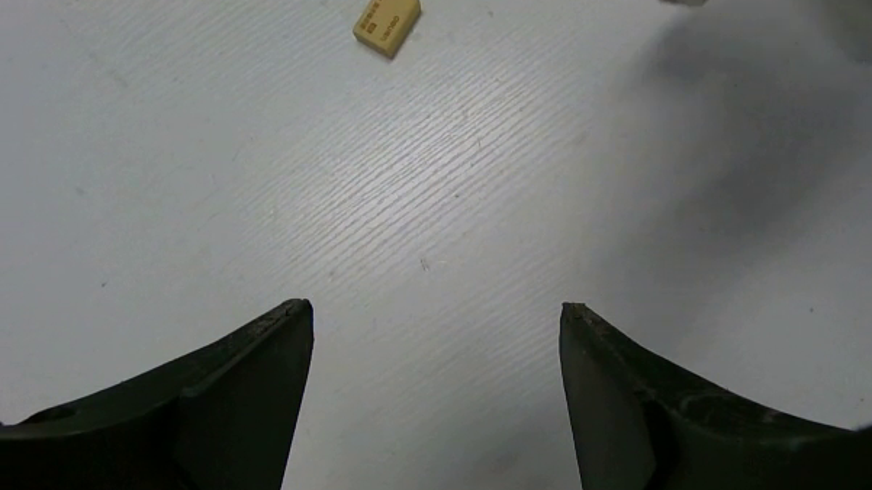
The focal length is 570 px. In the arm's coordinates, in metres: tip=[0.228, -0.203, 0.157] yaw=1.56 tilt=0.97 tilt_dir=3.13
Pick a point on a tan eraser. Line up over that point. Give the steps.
Tan eraser: at (385, 23)
Where the gripper would land: (446, 308)
Error right in the image ~ -0.032 m
Error up in the image ~ 0.146 m
Image right, in the arm's axes = (cos(yaw), sin(yaw)) = (cos(1.56), sin(1.56)) = (0.011, 1.000)
Image up, in the arm's axes = (-sin(yaw), cos(yaw)) = (-1.000, 0.011)
Move = error right * image right + error up * image up = -0.032 * (0.011, 1.000) + 0.146 * (-1.000, 0.011) = (-0.146, -0.030) m
Target = tip + move = (0.228, -0.203) + (-0.146, -0.030) = (0.082, -0.233) m
Distance to move = sqrt((-0.146)**2 + (-0.030)**2) = 0.149 m
Already lined up (within 0.02 m)? 0.149 >= 0.02, so no
